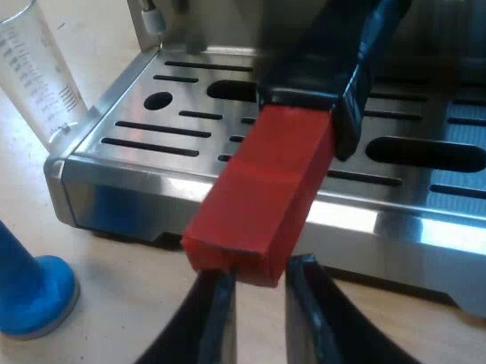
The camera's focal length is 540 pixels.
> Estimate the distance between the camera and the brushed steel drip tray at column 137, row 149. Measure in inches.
About 12.3 inches
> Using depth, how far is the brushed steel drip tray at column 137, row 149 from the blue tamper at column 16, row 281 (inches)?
About 3.8 inches
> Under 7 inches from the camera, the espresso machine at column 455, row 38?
Nope
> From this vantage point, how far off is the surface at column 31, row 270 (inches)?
About 11.7 inches
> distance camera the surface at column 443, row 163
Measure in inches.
About 10.5 inches
